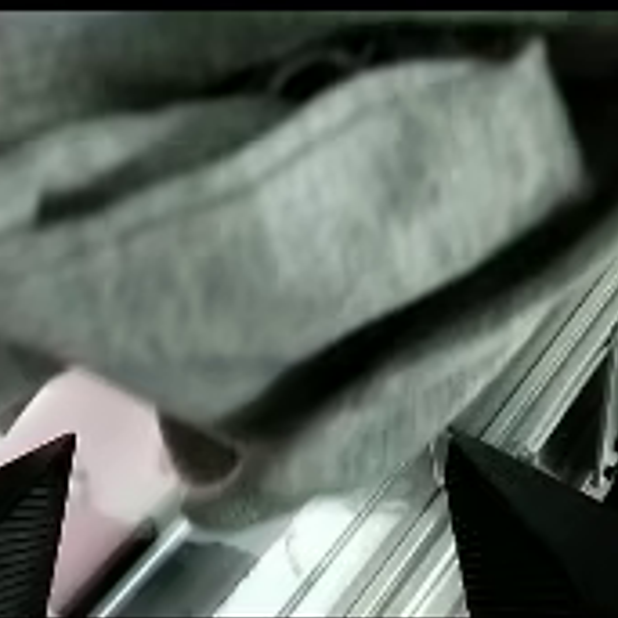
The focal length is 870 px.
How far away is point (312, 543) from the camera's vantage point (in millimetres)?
327

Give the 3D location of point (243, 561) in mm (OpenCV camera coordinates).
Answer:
(-22, 86, 293)

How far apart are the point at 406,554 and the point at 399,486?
0.038 meters

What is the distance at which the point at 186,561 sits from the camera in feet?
0.888

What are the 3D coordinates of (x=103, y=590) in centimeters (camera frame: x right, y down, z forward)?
(-6.0, 8.2, 24.6)

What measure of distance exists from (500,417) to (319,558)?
0.125m

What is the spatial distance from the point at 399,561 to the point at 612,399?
187 mm

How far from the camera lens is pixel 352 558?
35.2cm

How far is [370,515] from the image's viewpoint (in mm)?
352

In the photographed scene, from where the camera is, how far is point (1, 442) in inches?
7.49

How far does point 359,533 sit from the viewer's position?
349mm

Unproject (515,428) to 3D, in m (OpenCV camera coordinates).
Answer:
(0.096, 0.056, 0.413)

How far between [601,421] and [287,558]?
260 millimetres

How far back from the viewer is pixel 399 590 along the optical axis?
14.68 inches

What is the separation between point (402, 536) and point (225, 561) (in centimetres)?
12.1

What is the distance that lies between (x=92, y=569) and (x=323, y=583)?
0.126 m

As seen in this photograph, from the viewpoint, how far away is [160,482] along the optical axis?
0.807 ft

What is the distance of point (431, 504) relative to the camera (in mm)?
393
